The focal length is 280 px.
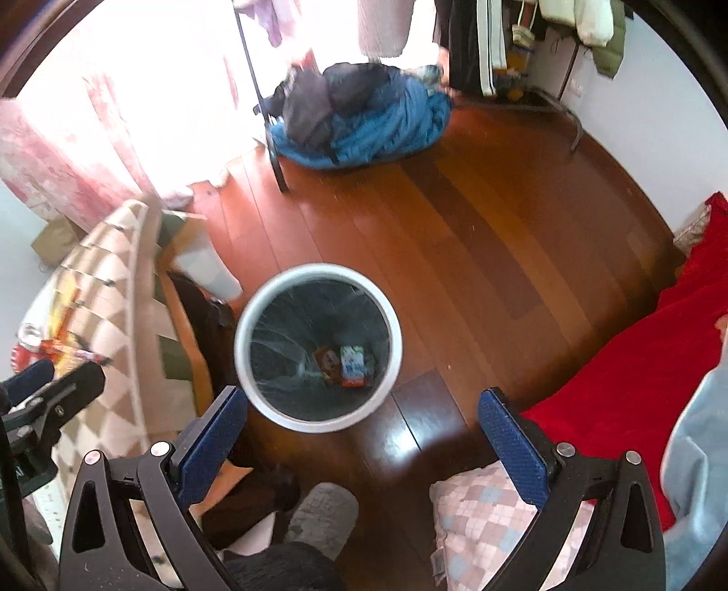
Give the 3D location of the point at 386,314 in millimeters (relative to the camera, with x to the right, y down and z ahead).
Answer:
(36, 8, 394)

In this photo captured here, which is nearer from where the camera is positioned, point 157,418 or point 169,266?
point 157,418

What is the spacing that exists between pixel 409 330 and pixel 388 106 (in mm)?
647

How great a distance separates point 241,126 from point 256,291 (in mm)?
675

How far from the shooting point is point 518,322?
640 mm

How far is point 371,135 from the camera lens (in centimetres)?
71.1

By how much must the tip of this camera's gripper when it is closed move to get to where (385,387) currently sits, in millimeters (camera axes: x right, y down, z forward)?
(30, 66, 228)

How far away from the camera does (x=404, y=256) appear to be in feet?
2.388

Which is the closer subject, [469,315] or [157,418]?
[157,418]

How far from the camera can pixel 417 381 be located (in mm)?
615

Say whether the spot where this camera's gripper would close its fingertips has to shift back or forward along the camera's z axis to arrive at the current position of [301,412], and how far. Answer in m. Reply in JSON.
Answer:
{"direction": "forward", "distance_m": 0.271}

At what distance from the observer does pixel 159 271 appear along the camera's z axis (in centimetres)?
44.1

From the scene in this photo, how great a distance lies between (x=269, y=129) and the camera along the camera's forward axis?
729 mm

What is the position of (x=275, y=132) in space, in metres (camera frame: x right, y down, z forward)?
(-0.266, -0.551, 0.721)

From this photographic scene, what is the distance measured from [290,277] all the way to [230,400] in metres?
0.344

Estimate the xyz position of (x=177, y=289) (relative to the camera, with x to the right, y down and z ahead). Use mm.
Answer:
(-397, -43, 516)

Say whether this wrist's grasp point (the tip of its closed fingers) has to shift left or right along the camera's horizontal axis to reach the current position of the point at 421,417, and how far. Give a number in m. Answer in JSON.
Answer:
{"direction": "right", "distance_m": 0.134}

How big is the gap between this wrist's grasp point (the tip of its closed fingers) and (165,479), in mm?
95

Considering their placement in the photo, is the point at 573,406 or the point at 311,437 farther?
the point at 311,437

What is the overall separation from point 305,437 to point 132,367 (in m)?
0.431

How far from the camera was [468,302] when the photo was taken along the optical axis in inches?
26.39

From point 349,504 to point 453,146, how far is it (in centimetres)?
114.6

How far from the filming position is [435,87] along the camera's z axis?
0.670m

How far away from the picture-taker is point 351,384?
58.3 centimetres

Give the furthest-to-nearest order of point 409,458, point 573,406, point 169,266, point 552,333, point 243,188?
point 243,188, point 552,333, point 409,458, point 169,266, point 573,406

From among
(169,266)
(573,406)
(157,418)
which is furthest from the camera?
(169,266)

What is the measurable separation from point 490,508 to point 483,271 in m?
0.594
